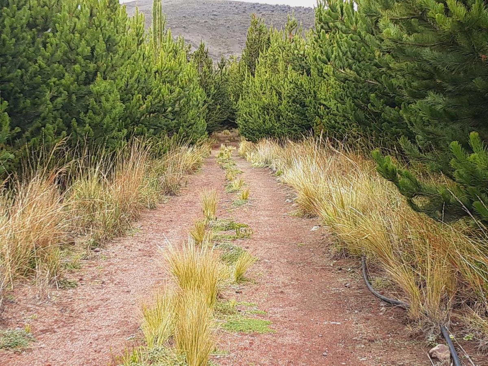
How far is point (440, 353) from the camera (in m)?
2.783
